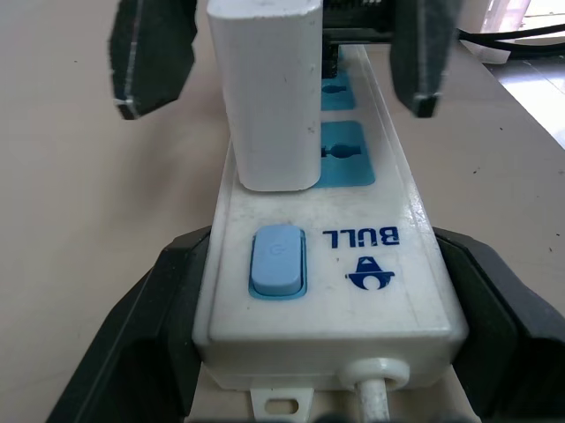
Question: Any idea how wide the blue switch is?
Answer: 1.3 centimetres.

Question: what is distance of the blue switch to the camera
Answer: 8.0 centimetres.

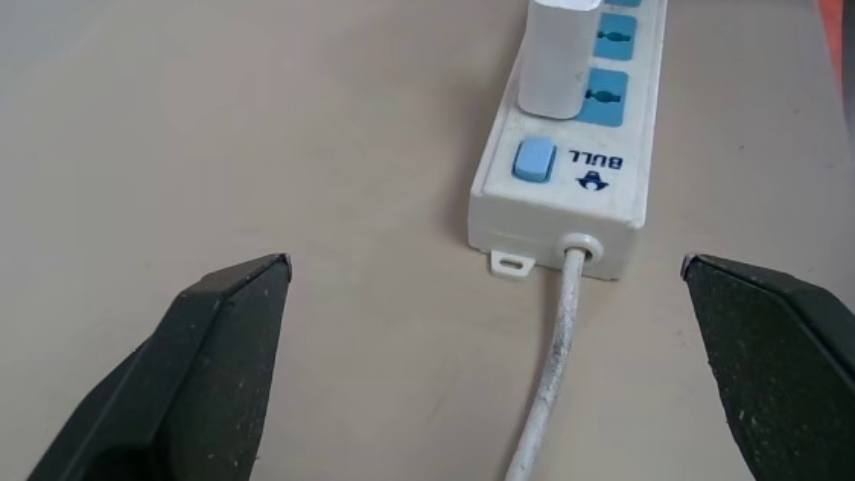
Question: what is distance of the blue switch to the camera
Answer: 20.3 centimetres.

